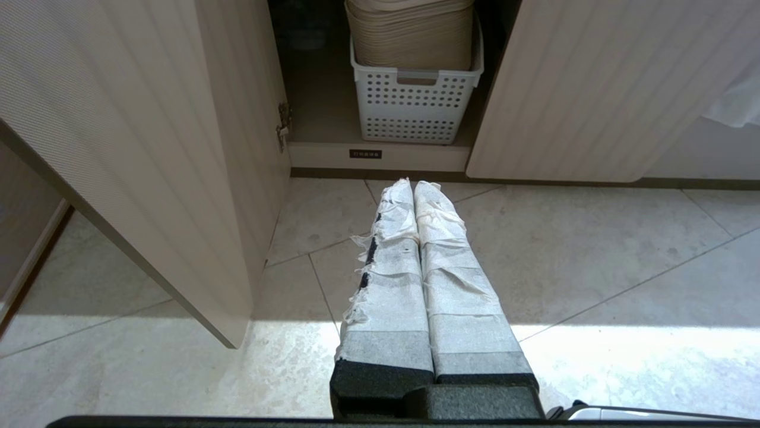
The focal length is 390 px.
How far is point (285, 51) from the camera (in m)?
1.120
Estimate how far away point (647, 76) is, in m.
0.663
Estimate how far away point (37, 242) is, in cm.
78.0
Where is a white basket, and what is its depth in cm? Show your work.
Position in the image: (410, 113)
Edge pixels: (357, 97), (478, 78)
Size in the image = √((478 - 357)² + (97 - 78)²) = 122 px
Physical size ≈ 24.8 cm
Depth = focal length · physical size / size in the image = 390 · 24.8 / 122 = 79.3 cm
